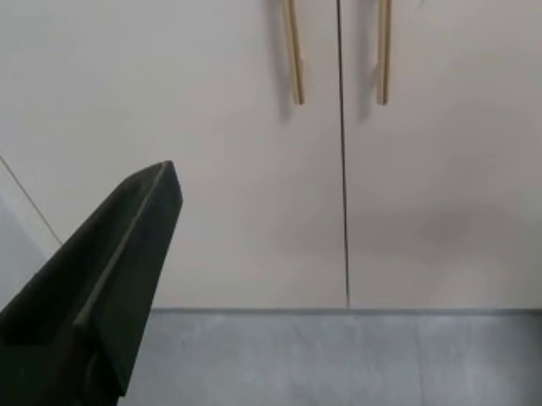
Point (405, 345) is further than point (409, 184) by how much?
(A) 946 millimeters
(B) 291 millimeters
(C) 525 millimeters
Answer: B
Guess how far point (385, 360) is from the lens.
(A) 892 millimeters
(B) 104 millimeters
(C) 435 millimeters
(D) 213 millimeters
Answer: A
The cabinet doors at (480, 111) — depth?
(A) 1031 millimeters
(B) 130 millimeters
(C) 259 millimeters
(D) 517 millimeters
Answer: D
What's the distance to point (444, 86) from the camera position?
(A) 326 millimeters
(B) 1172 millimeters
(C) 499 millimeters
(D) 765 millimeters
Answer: C
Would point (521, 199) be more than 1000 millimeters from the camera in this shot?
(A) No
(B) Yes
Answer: A
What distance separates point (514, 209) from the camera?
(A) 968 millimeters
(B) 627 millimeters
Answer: B
